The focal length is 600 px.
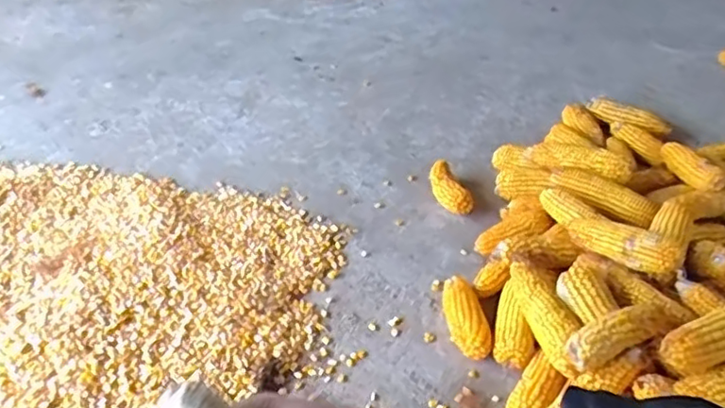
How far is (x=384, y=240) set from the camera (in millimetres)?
997

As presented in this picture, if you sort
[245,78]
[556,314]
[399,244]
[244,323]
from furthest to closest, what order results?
[245,78] → [399,244] → [244,323] → [556,314]

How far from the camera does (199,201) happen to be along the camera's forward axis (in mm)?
1071

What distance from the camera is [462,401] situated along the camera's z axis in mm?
775

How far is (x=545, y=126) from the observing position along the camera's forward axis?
1.247 m

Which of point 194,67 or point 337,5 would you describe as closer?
point 194,67

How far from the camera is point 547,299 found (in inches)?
30.70

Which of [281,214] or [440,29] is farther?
[440,29]

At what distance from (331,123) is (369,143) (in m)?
0.101

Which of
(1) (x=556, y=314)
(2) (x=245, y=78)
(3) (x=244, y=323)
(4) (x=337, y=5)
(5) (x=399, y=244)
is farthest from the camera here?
(4) (x=337, y=5)

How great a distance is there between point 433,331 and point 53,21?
1423 mm

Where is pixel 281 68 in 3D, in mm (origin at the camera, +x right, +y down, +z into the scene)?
(-187, -315, 1402)

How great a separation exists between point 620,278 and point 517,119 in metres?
0.505

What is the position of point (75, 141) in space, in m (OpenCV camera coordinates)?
(-0.588, -0.129, 1.240)

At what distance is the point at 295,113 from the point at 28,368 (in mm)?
680

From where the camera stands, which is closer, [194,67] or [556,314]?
[556,314]

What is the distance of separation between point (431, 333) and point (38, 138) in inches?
36.26

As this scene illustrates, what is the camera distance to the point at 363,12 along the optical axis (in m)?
1.577

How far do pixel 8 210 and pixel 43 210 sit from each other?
0.058 m

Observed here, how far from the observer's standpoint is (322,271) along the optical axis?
951 millimetres

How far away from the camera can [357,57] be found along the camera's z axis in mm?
1430

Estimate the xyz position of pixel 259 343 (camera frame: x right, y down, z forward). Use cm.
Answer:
(-14.5, 19.6, 84.8)

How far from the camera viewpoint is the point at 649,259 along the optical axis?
791 millimetres
